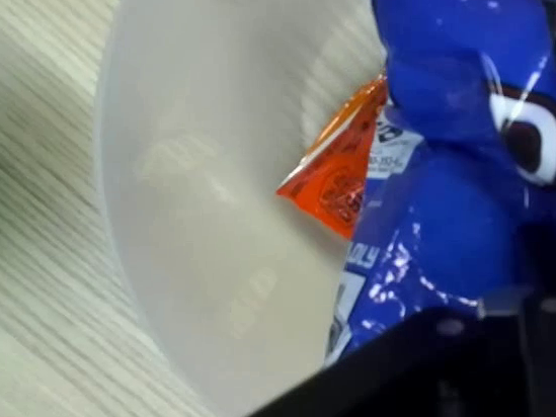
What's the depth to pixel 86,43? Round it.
Around 28 cm.
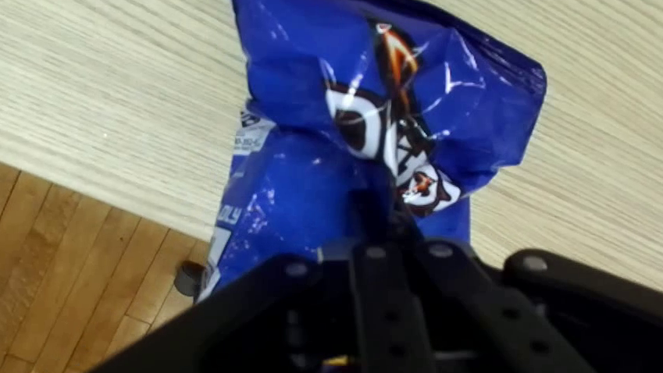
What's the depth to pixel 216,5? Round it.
Around 29 cm.
